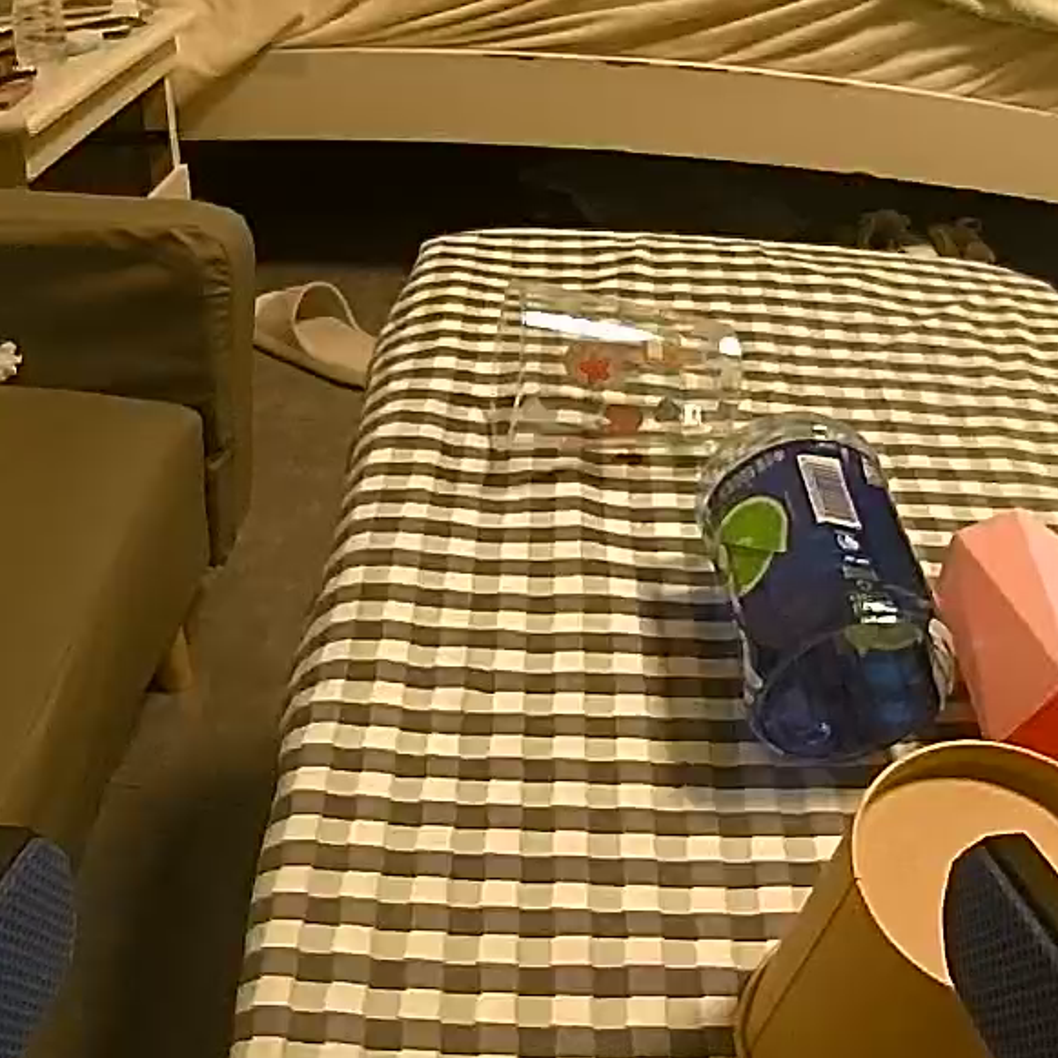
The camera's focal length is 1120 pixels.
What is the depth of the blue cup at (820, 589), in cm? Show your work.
True size ≈ 6.2 cm
Edges: (732, 612), (921, 563)
Apparent size = √((921 − 732)² + (612 − 563)²) = 195 px
Distance from the camera = focal length × true size / apparent size = 1120 × 6.2 / 195 = 35.6 cm
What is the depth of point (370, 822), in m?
0.33
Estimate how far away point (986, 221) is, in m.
1.71
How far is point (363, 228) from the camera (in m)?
1.79
